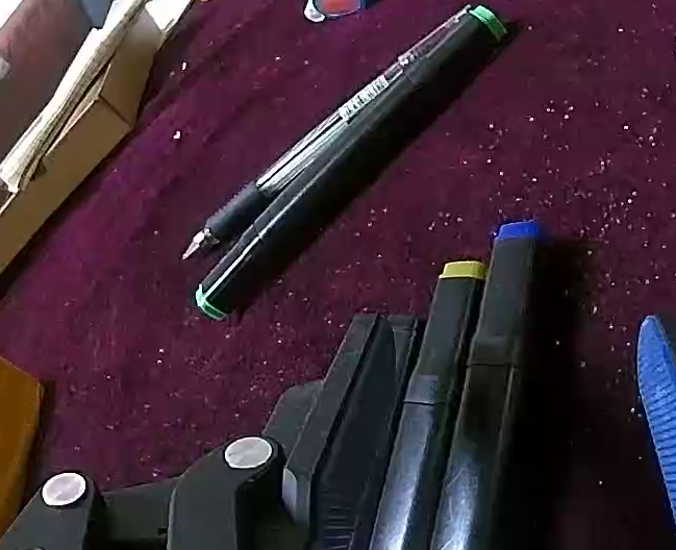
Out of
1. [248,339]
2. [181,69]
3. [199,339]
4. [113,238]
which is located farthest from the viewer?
[181,69]

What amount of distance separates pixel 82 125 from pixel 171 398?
288mm

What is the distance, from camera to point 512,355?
12.8cm

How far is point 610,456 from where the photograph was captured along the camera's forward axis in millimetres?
116

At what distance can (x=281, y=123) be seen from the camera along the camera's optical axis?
0.959ft

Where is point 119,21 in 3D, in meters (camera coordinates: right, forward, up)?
(-0.189, 0.475, 0.194)

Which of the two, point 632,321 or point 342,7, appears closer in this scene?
point 632,321

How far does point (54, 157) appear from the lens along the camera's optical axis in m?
0.465

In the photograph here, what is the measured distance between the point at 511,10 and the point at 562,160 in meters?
0.081

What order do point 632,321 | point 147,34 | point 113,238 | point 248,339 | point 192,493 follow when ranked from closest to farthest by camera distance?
point 192,493 < point 632,321 < point 248,339 < point 113,238 < point 147,34

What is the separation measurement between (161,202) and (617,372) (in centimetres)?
28.1

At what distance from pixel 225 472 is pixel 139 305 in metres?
0.240

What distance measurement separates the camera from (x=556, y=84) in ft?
0.577

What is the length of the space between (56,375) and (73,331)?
2.8 centimetres

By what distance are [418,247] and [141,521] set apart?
0.404 ft

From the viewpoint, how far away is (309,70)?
0.300 m

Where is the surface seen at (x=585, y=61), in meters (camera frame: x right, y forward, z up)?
(0.072, 0.171, 0.063)

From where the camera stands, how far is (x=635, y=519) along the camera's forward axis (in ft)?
0.350

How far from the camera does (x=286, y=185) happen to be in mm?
232

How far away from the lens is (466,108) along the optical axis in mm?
201

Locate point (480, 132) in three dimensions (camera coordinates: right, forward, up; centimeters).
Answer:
(4.3, 19.0, 4.4)

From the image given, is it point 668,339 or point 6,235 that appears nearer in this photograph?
point 668,339

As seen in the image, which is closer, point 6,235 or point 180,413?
point 180,413
